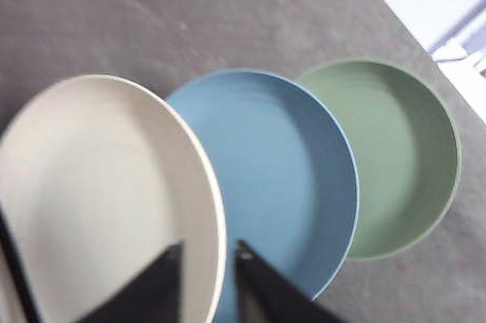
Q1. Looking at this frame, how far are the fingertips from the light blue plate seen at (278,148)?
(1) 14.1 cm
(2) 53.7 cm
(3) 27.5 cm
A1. 3

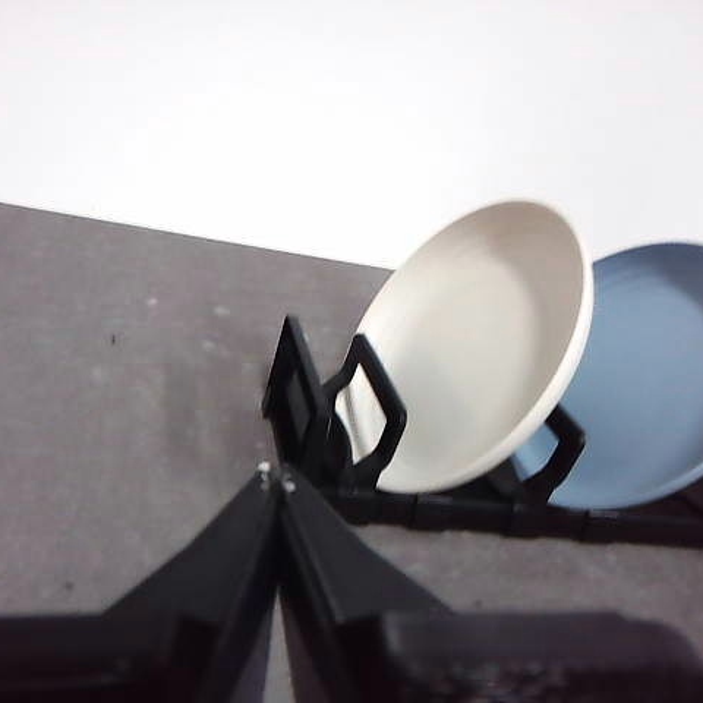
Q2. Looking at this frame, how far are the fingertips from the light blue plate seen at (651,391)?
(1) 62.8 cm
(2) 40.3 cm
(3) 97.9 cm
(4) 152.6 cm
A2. 2

